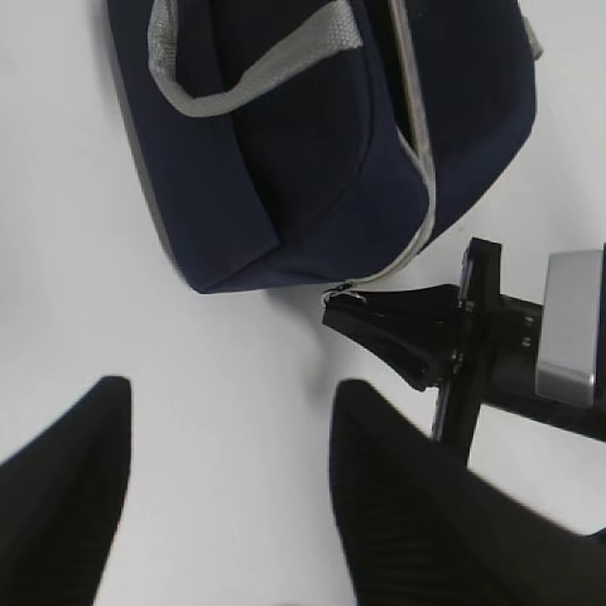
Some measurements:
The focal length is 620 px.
distance from fingertips to the grey strap handle near <287, 63>: 19.2 centimetres
